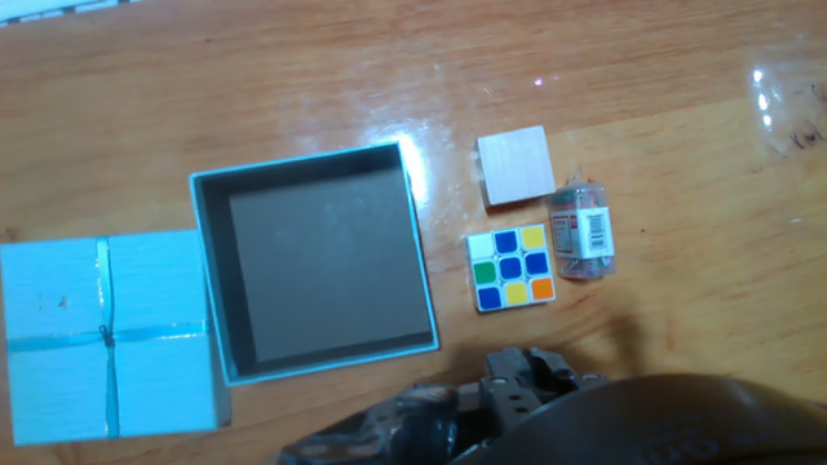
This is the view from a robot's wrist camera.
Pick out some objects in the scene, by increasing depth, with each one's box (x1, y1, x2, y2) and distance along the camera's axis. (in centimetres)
- rubik's cube: [466, 225, 556, 313]; 41.2 cm
- small clear plastic package: [550, 183, 616, 279]; 41.6 cm
- white wooden block: [478, 125, 556, 205]; 41.9 cm
- blue box lid: [0, 231, 230, 444]; 43.3 cm
- open blue box: [191, 143, 439, 385]; 46.5 cm

